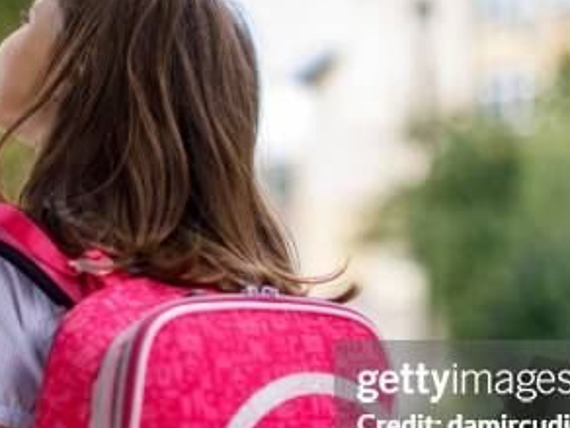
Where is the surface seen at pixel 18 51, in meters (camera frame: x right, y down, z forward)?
(-0.38, -0.23, 1.93)

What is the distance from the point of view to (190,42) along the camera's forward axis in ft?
6.14

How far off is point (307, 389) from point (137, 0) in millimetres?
591

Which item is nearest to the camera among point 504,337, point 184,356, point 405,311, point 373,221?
point 184,356

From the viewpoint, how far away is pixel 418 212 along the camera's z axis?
2007 cm

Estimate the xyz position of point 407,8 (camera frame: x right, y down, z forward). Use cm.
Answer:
(427, -718, 4804)

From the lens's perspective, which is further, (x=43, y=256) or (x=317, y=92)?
(x=317, y=92)

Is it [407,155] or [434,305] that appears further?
[407,155]

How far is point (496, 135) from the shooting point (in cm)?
1980

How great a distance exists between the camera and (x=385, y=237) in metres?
22.4

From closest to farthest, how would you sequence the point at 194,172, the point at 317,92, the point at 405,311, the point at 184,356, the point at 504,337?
the point at 184,356, the point at 194,172, the point at 504,337, the point at 405,311, the point at 317,92

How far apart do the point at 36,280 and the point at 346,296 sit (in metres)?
0.48

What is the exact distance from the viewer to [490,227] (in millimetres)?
18551

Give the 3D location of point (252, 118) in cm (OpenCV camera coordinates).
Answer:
(-5, -14, 193)

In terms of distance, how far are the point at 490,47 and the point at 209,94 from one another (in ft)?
149

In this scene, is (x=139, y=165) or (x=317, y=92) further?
(x=317, y=92)

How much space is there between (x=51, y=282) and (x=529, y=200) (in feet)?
52.2

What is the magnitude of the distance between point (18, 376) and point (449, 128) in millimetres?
19027

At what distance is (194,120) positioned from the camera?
186 centimetres

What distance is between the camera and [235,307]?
165 cm

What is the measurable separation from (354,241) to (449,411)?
60.5 feet

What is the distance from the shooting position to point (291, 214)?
197ft

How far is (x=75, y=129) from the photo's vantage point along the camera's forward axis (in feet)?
6.01
